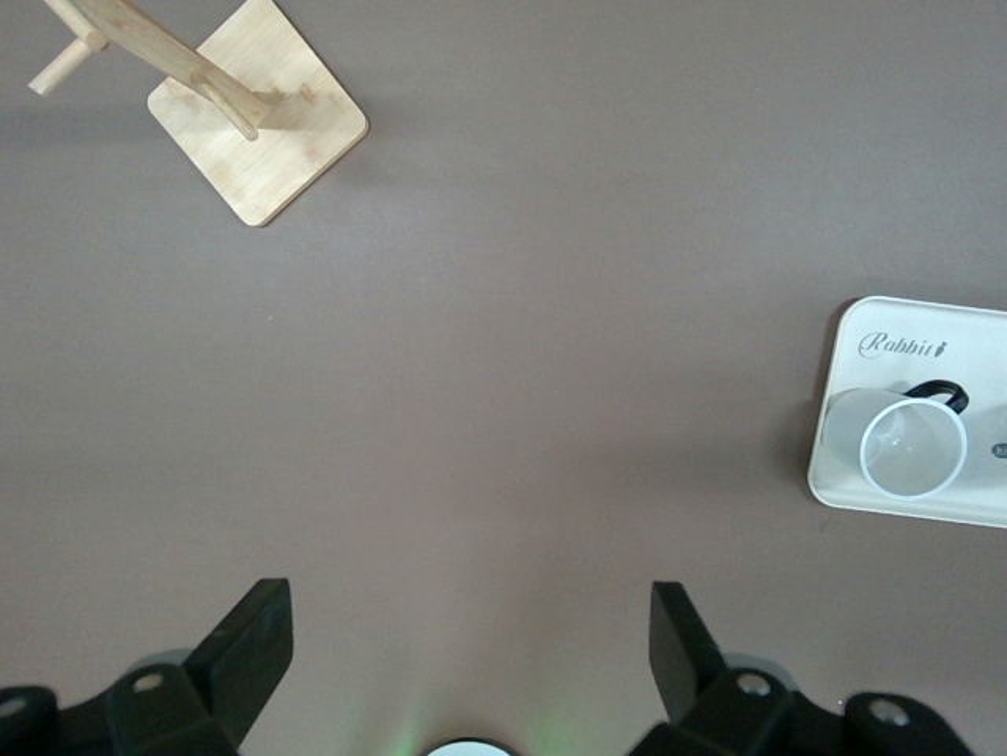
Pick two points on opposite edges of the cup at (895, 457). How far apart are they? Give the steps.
Real span: about 9.7 cm
Opposite edges: (895, 392), (895, 498)
Span in the image = 498 - 392 = 106 px
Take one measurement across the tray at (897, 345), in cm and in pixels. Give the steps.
Real span: about 22.3 cm
Opposite edges: (905, 515), (931, 303)
Span in the image = sqrt((931 - 905)^2 + (515 - 303)^2) = 214 px
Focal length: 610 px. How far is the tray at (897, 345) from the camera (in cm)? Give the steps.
Distance = focal length * real span / span in the image = 610 * 22.3 / 214 = 63.6 cm
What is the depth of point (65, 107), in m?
0.60
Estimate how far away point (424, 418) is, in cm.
64.4
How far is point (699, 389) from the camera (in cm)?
63.1
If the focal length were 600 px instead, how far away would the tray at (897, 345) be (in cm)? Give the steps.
Distance = focal length * real span / span in the image = 600 * 22.3 / 214 = 62.5 cm
